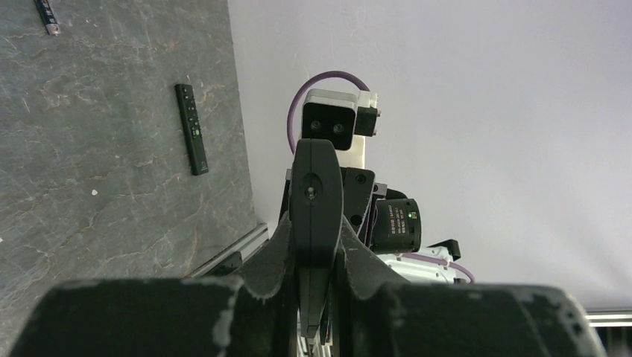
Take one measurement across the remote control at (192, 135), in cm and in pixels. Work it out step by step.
Actual size: about 15.0 cm
Opposite edges: (183, 84), (200, 174)
Size in pixels = sqrt((200 - 183)^2 + (174 - 84)^2) = 92 px
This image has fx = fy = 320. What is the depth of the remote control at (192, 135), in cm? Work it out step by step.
Distance from the camera = focal length * actual size / size in pixels = 320 * 15.0 / 92 = 52.2 cm
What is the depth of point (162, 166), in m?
0.462
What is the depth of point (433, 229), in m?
0.813
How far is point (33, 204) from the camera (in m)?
0.280
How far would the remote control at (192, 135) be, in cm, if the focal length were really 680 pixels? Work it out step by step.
Distance from the camera = focal length * actual size / size in pixels = 680 * 15.0 / 92 = 110.9 cm
